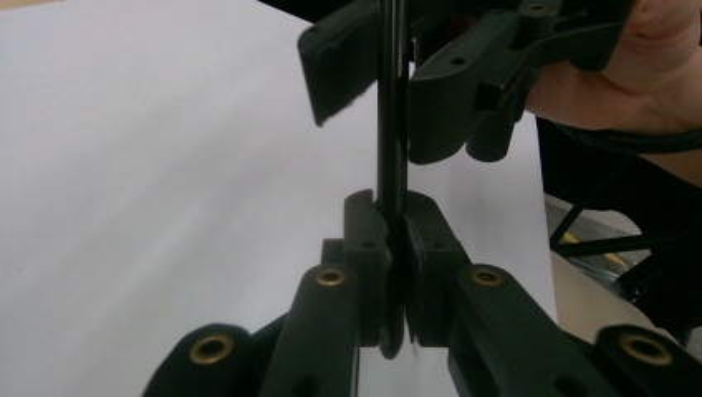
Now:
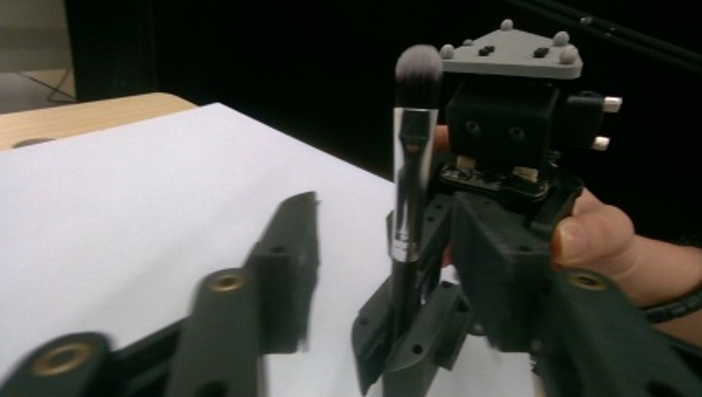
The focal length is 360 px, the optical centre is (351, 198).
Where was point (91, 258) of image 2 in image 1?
[63, 130]
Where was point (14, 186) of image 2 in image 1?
out of view
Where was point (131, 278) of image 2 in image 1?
[110, 148]
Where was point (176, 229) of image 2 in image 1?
[156, 101]
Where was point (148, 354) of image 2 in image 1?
on the gripper
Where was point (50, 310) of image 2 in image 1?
[23, 177]
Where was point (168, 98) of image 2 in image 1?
out of view
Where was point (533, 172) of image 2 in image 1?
out of view
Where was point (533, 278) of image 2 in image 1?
on the gripper
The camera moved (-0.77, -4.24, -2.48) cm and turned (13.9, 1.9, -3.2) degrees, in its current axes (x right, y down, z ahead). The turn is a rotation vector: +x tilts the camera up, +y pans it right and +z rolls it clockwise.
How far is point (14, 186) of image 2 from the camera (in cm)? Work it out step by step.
Same point in image 1: out of view, so can't triangulate
Depth by eye ≈ 28.8 cm
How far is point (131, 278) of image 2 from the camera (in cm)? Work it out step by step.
Same point in image 1: (110, 148)
Lens distortion: small
Corrected for the turn = (110, 148) rotated by (-13.9, -1.9, 3.2) degrees = (95, 222)
Shift in y = 222 - 278 = -56 px
Pixels from centre = 222 - 198 = 24 px
Depth = (focal length × move down - pixels from centre × move ahead) / shift = (360 × (-4.24) - 24 × (-2.48)) / (-56) = (-1526.4 - (-59.52)) / (-56) = -1466.88 / (-56) = 26.2 cm
